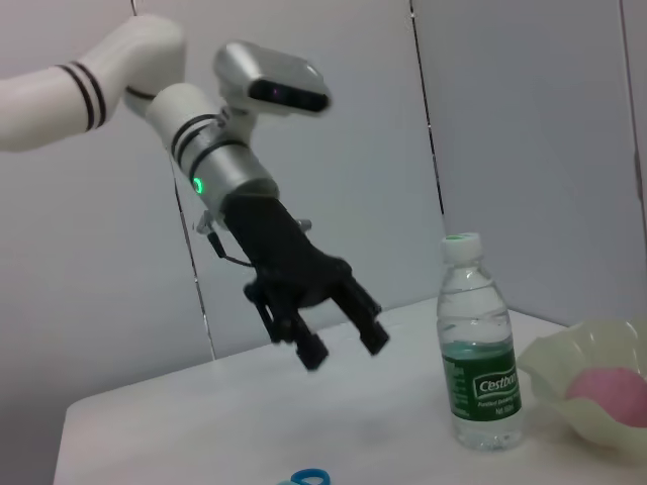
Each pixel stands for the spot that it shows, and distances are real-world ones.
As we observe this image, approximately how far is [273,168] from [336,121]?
120 mm

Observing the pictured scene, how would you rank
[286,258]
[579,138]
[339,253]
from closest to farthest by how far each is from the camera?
[286,258] < [579,138] < [339,253]

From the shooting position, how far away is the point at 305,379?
29.74 inches

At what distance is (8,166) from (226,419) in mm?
445

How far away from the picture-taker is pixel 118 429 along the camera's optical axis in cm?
70.5

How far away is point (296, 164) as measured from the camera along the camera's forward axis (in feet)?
3.016

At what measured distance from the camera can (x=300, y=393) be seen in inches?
28.10

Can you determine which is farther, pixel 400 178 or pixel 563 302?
pixel 400 178

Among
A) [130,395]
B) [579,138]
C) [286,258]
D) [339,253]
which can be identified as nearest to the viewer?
[286,258]

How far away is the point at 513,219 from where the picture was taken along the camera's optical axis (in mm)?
829

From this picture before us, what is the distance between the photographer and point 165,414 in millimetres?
726

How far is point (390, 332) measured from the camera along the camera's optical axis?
87.5cm

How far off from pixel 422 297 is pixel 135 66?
63.3 cm

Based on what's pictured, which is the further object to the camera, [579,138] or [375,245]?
[375,245]

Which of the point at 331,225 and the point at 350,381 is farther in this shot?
the point at 331,225

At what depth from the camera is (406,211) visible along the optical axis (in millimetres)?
986

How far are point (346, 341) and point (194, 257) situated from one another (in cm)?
25.2

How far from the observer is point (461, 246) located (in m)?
0.494

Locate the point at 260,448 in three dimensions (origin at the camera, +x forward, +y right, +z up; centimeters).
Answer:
(59.7, -6.8, -19.8)

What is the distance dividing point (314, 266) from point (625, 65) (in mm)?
376

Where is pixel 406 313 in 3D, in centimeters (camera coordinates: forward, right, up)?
(95.7, 11.9, -10.9)

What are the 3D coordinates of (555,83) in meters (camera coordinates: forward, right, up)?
(0.691, 0.251, 0.180)

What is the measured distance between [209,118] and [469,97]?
46.1cm
